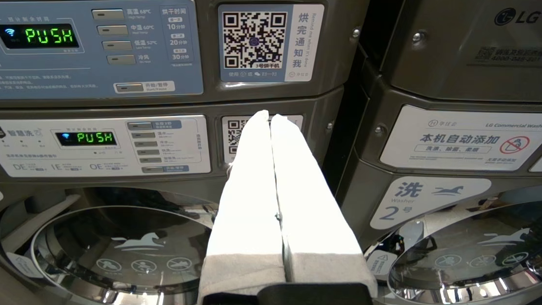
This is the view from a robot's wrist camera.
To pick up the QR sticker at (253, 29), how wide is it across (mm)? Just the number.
61
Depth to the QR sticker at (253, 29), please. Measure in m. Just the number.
0.308
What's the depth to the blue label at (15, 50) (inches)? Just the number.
12.1
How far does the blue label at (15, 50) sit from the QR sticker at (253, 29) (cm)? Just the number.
22.9
